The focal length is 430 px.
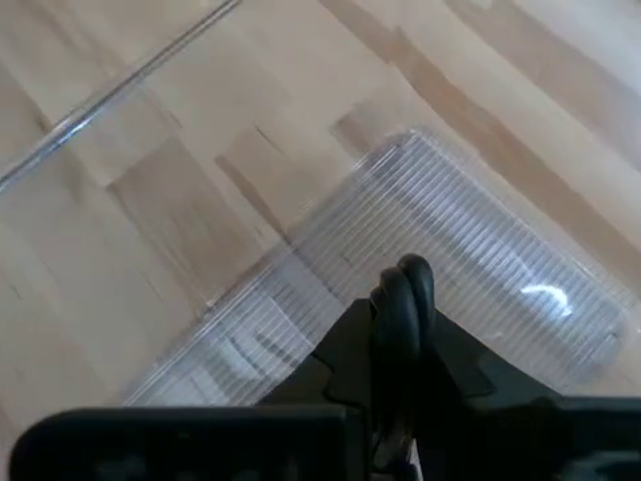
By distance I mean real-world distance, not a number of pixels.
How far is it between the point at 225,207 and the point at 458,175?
0.101 metres

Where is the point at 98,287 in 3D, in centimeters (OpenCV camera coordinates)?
(-9.1, 1.9, 18.2)

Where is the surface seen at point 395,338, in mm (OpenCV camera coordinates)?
(15, 19, 83)

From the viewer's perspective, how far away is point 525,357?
162 mm

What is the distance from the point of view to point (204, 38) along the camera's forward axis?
0.695 feet

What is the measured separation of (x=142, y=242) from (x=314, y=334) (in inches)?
3.26

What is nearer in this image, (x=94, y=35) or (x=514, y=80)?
(x=514, y=80)

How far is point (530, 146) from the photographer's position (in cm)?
18.4

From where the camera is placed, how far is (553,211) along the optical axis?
0.578 ft

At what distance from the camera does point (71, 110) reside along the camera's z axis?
0.206 metres

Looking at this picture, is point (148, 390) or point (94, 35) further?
point (94, 35)

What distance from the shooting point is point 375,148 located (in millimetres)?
189

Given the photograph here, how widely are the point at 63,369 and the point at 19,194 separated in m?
0.081

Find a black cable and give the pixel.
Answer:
[406,289]

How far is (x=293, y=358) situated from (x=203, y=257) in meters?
0.056

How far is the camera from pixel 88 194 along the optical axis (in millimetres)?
194

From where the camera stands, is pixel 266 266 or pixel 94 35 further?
pixel 94 35

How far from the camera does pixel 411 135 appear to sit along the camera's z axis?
0.190m
